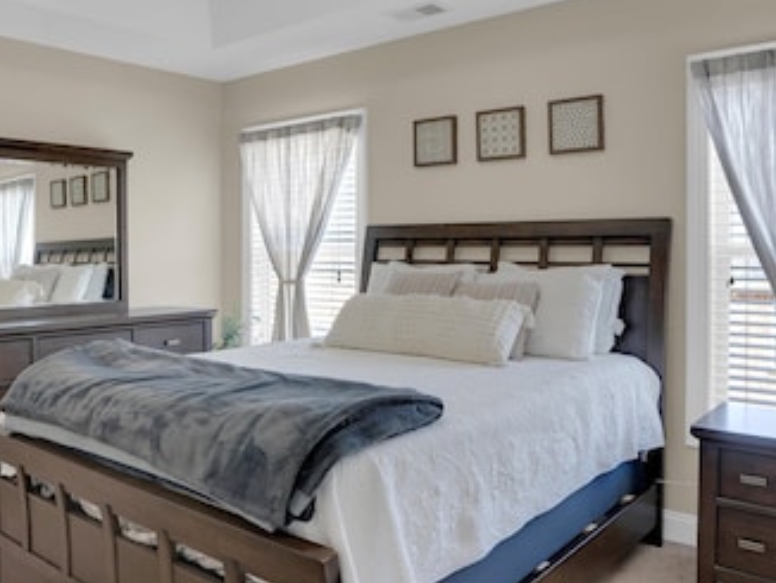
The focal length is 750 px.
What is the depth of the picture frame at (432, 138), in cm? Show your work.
Endpoints: (435, 116), (435, 167)
Actual size ≈ 28.5 cm
Apparent size = 167 - 116 = 51 px
Depth = focal length * actual size / apparent size = 750 * 28.5 / 51 = 419.1 cm
